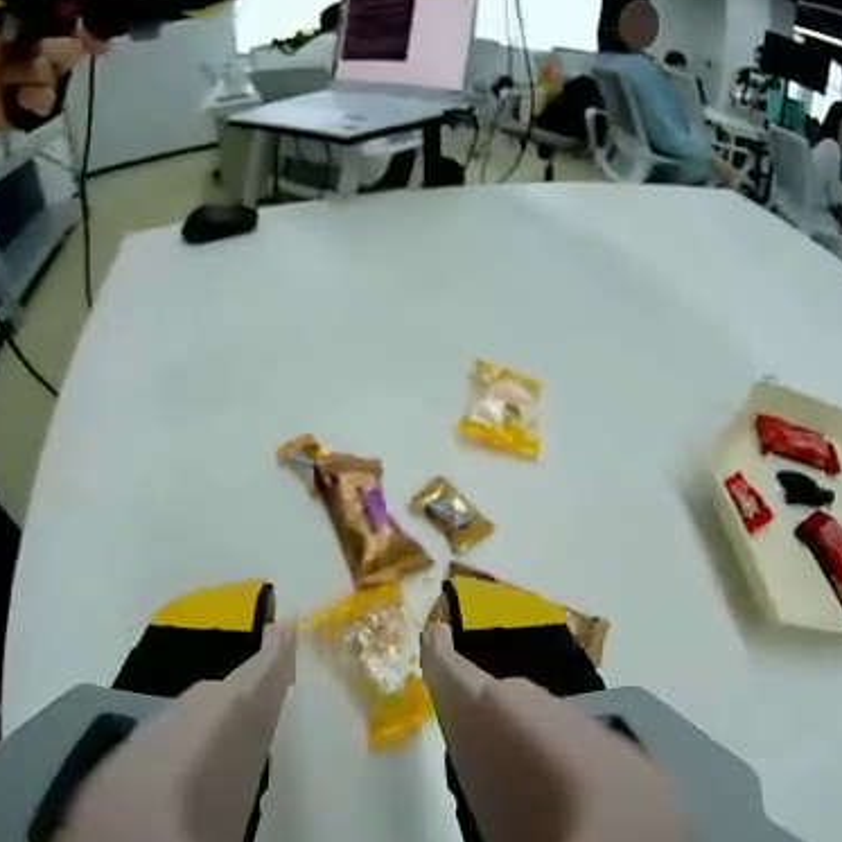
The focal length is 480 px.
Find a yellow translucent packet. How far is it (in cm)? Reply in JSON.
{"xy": [502, 416], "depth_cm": 28.5}
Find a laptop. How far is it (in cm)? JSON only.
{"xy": [407, 28], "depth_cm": 68.1}
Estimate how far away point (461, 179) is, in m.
1.765
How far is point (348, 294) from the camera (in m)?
0.429
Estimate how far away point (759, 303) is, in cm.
40.5
